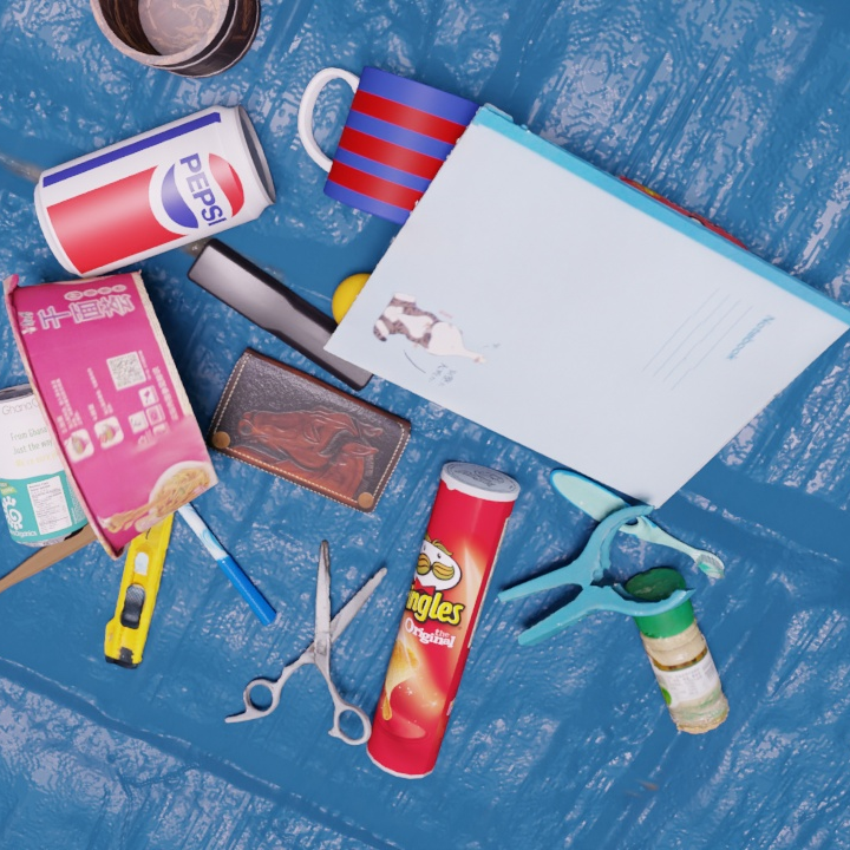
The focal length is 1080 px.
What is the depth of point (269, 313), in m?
0.692
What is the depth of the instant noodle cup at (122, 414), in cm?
65.3
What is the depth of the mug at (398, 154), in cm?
64.4
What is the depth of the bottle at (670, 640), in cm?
72.9
